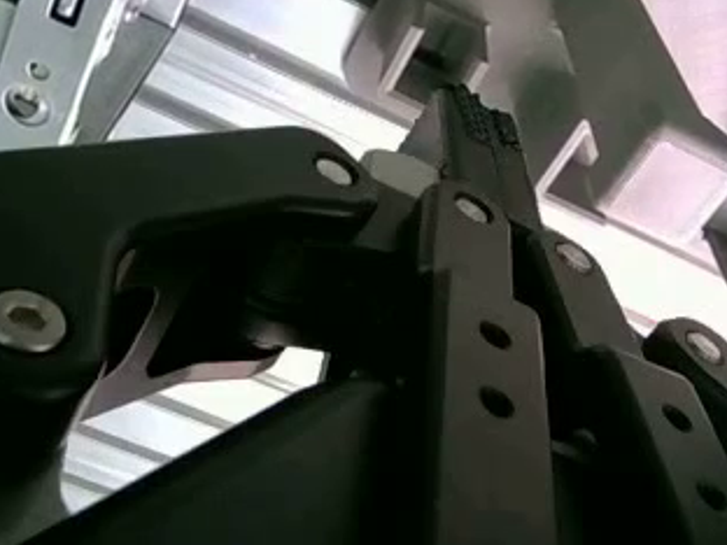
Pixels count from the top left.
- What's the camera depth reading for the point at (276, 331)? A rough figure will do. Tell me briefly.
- The camera sees the point at (276, 331) at a depth of 4 inches.
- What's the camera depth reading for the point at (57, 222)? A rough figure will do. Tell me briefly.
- The camera sees the point at (57, 222) at a depth of 3 inches.
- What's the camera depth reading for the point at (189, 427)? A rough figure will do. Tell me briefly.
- The camera sees the point at (189, 427) at a depth of 19 inches.
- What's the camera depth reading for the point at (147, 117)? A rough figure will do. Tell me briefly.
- The camera sees the point at (147, 117) at a depth of 15 inches.
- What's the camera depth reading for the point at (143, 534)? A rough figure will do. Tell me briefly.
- The camera sees the point at (143, 534) at a depth of 3 inches.
